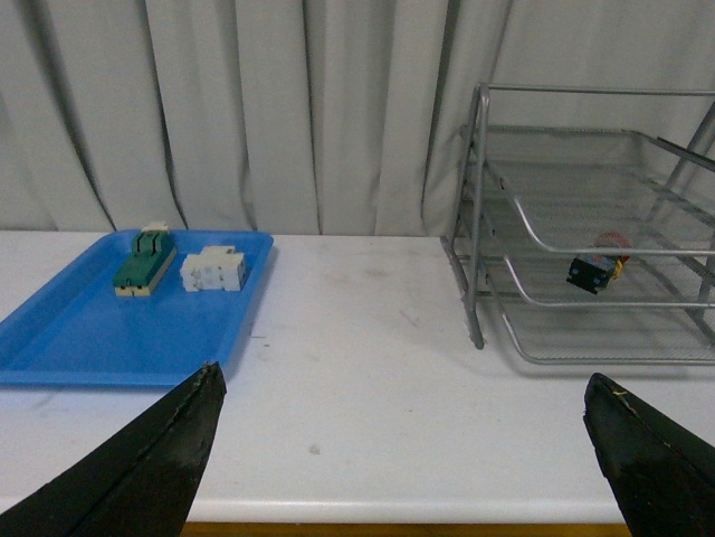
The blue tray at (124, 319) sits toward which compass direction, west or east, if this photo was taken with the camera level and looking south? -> east
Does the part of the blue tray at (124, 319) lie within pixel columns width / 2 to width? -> no
